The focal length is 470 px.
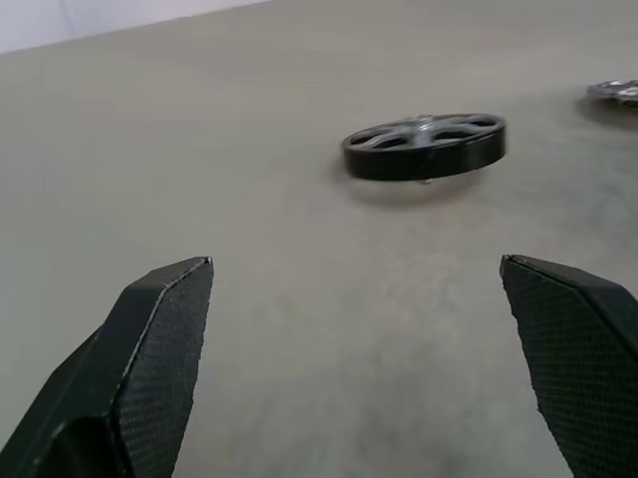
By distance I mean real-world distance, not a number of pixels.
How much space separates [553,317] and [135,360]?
0.069 meters

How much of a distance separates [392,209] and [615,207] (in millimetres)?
102

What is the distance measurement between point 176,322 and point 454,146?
15.3cm

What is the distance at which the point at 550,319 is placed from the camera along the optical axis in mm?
84

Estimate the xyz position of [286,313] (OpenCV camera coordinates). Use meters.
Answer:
(-0.011, 0.026, 0.165)

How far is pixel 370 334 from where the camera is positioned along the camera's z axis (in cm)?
15.8

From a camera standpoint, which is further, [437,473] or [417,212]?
[417,212]

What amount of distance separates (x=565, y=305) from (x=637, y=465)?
0.97 inches

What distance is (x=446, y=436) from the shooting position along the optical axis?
0.126 m

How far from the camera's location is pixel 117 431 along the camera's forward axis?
5.8 centimetres

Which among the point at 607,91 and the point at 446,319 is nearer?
the point at 446,319

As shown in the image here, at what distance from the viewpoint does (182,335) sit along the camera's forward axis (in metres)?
0.082

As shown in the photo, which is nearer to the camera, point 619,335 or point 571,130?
point 619,335

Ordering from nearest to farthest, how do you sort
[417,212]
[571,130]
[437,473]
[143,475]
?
[143,475] → [437,473] → [417,212] → [571,130]

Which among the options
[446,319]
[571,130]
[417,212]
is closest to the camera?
[446,319]

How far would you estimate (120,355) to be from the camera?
0.063 meters

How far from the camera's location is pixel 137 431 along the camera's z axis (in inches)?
2.48

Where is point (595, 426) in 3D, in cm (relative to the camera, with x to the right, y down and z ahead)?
(4.2, 2.8, 7.1)

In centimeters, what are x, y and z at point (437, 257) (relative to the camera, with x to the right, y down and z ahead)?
(4.7, 0.7, 18.8)

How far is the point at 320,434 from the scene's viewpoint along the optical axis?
0.130 meters

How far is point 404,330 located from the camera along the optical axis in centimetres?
15.8

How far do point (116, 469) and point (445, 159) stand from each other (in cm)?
17.2

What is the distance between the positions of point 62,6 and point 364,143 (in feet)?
1.705
